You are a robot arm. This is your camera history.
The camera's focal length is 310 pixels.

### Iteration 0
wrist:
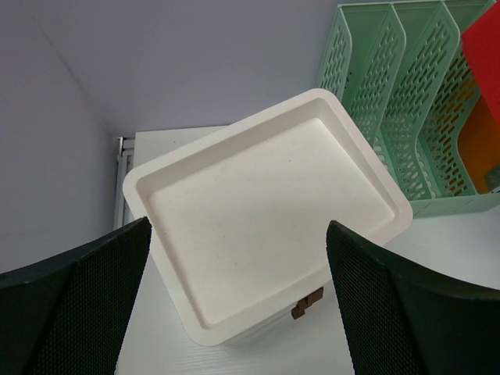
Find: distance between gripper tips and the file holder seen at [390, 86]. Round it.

0.44 metres


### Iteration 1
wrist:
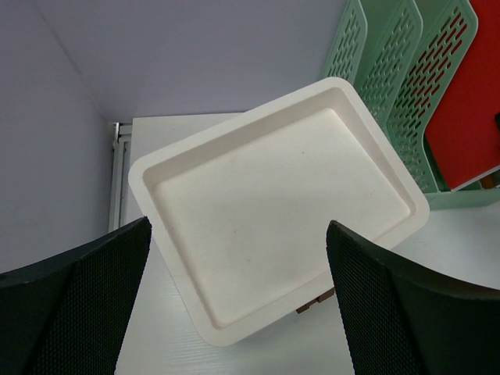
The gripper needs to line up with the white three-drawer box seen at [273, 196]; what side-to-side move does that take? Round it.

0.03 metres to the right

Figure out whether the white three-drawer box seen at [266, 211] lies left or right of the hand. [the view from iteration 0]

right

